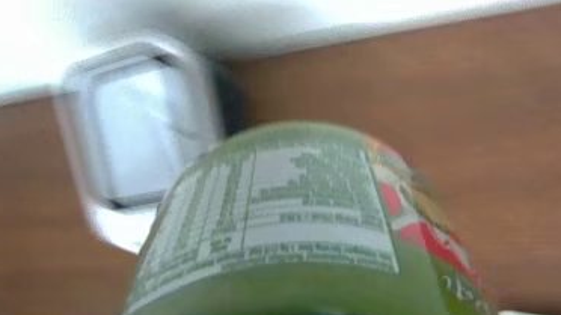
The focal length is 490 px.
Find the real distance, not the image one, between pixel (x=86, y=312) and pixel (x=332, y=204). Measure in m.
Around 0.346 m.
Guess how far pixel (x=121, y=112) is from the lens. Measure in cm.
Around 29.6 cm.
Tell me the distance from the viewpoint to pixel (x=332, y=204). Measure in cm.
Around 7.9 cm.
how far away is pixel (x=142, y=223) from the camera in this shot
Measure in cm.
Around 29.0 cm.
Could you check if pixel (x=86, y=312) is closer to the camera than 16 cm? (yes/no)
No.
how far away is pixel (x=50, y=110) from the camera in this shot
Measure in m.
Around 0.427 m.
